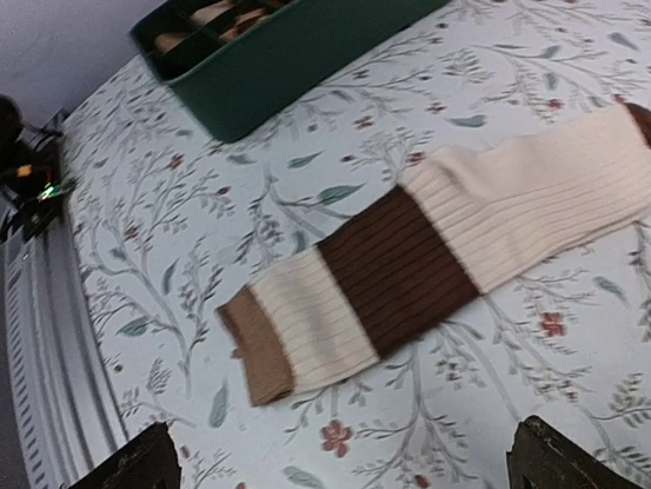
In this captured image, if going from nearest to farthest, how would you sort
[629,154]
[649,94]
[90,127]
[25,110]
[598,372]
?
[598,372]
[629,154]
[649,94]
[90,127]
[25,110]

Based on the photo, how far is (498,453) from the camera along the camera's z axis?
0.510 ft

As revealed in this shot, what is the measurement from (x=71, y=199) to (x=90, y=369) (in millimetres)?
229

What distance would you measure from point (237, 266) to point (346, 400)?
0.116m

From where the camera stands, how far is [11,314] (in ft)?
1.111

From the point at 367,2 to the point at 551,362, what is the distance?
0.971ft

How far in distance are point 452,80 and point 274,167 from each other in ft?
0.501

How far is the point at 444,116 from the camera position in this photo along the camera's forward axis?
26.6cm

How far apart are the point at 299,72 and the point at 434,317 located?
22.6 cm

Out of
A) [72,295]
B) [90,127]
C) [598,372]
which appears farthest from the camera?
[90,127]

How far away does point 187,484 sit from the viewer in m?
0.196

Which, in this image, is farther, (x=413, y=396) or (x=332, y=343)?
(x=332, y=343)

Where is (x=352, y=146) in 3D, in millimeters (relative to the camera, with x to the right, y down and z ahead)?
(19, -69, 279)

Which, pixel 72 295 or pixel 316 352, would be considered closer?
pixel 316 352

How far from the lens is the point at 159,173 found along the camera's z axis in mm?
350

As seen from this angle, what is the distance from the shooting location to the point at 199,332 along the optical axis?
245 millimetres

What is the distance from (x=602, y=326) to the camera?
16.4cm

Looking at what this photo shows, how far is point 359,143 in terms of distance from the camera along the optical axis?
27.9cm

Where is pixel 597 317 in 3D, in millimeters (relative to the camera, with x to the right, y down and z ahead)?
(136, 37, 167)

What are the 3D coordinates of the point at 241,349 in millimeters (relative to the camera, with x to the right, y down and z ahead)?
(-48, 60, 222)

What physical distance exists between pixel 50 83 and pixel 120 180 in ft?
1.233

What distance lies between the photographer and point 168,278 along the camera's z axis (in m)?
0.278

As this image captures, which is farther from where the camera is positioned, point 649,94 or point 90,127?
point 90,127
